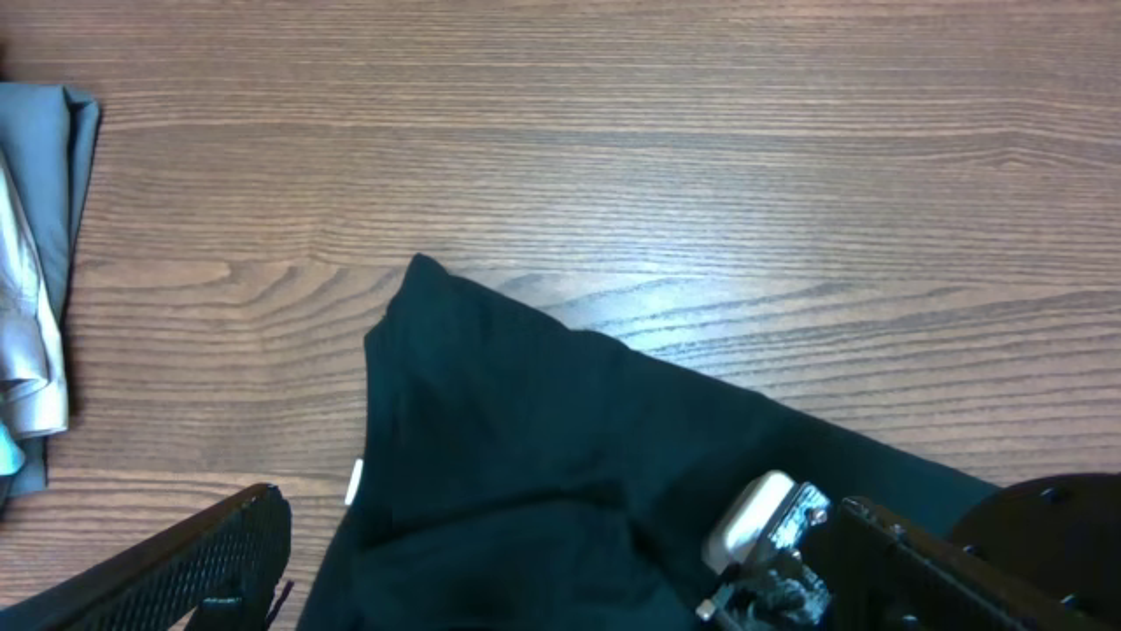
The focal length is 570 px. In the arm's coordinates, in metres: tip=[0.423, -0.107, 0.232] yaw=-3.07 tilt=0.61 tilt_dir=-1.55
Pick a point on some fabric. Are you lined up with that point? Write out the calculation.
Fabric: pixel (566, 454)
Spot straight below the gripper: (544, 440)
Offset right in the picture ≈ 0.012 m
Offset up in the picture ≈ -0.008 m
Picture right, in the arm's axes = (cos(yaw), sin(yaw)) = (cos(-3.07), sin(-3.07)) = (-0.997, -0.072)
Picture up, in the arm's axes = (-sin(yaw), cos(yaw)) = (0.072, -0.997)
Move = offset right × picture right + offset up × picture up = 0.012 × (-0.997, -0.072) + (-0.008) × (0.072, -0.997) = (-0.013, 0.007) m
Goal = tip + move = (0.423, -0.107) + (-0.013, 0.007) = (0.410, -0.100) m
Distance to move = √((-0.013)² + 0.007²) = 0.015 m
Lined up (within 0.02 m)? 0.015 < 0.02, so yes
